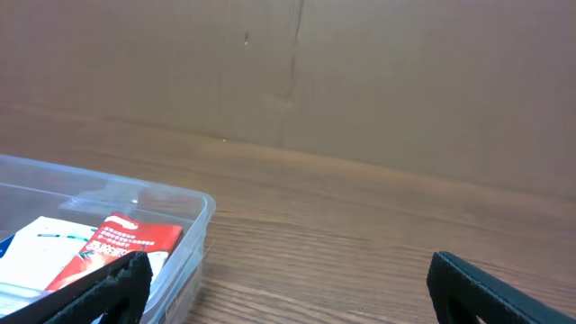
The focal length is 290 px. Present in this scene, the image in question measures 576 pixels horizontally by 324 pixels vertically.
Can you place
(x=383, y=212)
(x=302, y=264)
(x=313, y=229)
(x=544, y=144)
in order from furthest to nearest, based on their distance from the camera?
(x=544, y=144) > (x=383, y=212) > (x=313, y=229) > (x=302, y=264)

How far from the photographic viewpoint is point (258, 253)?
356 mm

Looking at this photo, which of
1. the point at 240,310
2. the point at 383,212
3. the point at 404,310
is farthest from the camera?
the point at 383,212

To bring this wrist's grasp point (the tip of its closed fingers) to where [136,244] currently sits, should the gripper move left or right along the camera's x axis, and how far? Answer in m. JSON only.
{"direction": "left", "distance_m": 0.130}

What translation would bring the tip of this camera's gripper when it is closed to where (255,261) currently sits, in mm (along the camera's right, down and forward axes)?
(-35, 84, 249)

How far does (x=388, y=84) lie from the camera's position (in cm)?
57.6

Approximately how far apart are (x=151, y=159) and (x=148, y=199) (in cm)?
26.8

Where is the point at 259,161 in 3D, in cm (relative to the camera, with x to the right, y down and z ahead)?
(-5.1, 0.2, 58.4)

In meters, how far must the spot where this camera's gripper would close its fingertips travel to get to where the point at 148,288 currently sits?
0.046

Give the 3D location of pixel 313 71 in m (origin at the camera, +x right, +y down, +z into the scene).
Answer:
(0.057, -0.180, 0.589)

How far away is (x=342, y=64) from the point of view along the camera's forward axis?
57.6 cm

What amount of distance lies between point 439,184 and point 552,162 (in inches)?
9.13

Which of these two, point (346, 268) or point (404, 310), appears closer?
point (404, 310)

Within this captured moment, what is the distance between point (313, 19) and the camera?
554 millimetres

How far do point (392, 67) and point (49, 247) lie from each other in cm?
58.0

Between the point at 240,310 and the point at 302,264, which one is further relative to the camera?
the point at 302,264

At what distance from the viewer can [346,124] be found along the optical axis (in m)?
0.619

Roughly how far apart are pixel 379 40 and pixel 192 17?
37.3 centimetres

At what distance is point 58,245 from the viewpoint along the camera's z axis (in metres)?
0.271

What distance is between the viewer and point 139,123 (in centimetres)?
69.1

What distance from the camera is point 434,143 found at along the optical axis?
604 millimetres

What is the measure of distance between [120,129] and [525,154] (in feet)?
2.815

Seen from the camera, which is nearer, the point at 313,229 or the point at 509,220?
the point at 313,229

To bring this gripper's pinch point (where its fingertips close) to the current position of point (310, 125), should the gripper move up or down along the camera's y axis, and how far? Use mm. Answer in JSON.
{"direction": "up", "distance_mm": 111}

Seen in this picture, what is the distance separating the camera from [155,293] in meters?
0.193

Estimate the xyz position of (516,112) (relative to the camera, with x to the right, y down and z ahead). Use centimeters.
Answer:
(44.5, -9.2, 55.7)

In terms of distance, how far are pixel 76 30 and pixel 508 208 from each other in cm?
94.4
